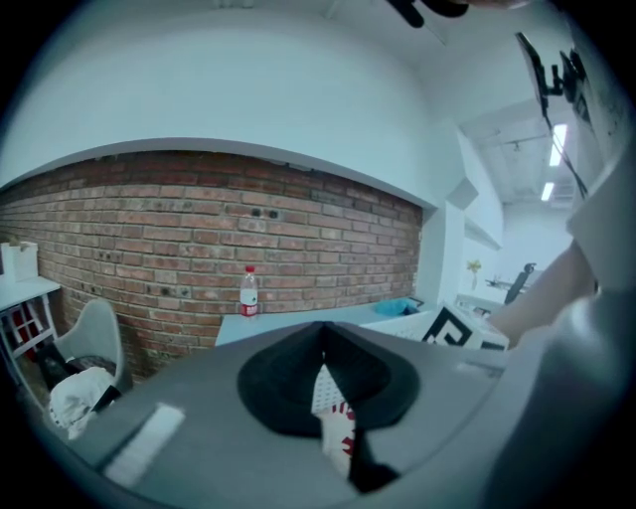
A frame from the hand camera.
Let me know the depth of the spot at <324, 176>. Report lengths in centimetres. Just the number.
70
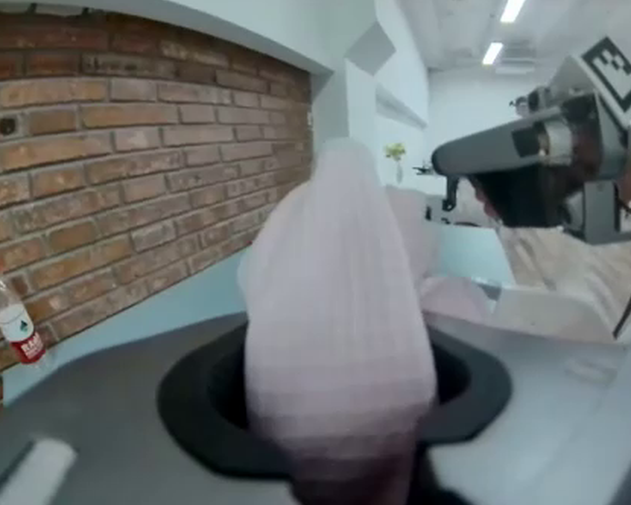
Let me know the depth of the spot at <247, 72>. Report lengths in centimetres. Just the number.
60
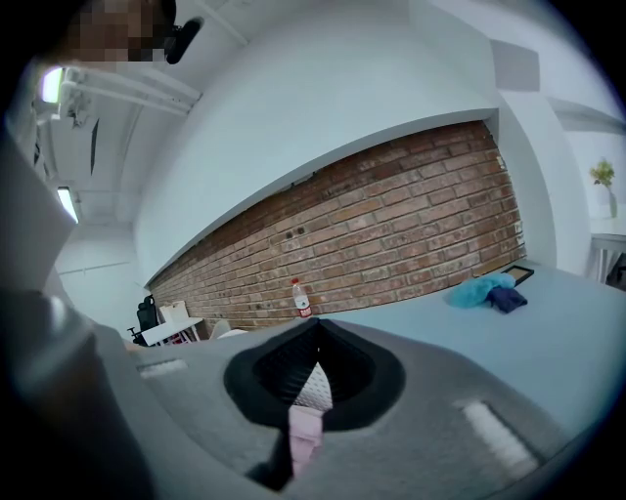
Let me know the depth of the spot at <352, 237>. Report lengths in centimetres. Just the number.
64
